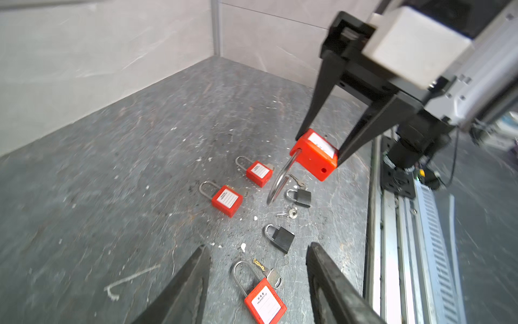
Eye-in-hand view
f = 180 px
Input: If a flash went off at the camera, which object would its light reach first, the key at column 274, row 279 or the red lock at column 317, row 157?
Output: The red lock
Input: If the camera may only move in a straight line, which of the key at column 274, row 279 or the red lock is the shorter trip to bump?
Output: The red lock
